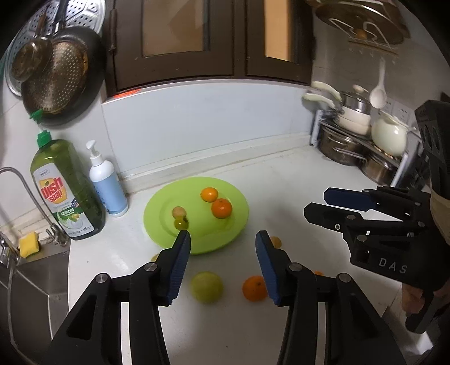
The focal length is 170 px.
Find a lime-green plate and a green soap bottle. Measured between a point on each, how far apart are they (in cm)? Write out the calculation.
Lime-green plate: at (210, 232), depth: about 32.4 cm
Green soap bottle: at (81, 205), depth: about 26.0 cm
Gap across the image: about 26.2 cm
Depth gap = 32.4 - 26.0 = 6.4 cm
Straight-line distance = sqrt(gap across the image^2 + depth gap^2) = sqrt(26.2^2 + 6.4^2) = 27.0 cm
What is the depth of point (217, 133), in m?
0.47
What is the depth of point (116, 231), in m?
0.32
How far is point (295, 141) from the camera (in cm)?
61.7
